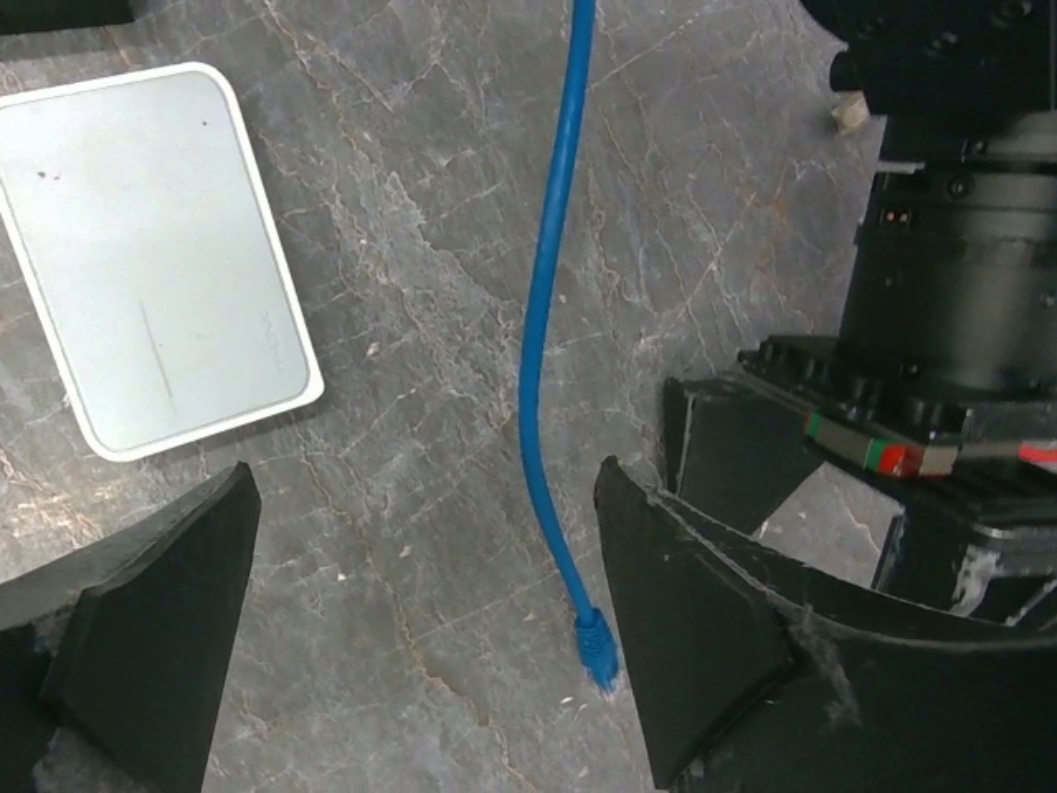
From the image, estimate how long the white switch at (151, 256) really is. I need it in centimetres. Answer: 10.3 cm
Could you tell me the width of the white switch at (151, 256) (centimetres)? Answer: 7.0 cm
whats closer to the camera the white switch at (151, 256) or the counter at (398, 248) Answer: the white switch
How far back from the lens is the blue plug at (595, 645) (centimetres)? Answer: 28.0 cm
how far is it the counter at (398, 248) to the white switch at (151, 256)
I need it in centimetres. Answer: 8.2 cm
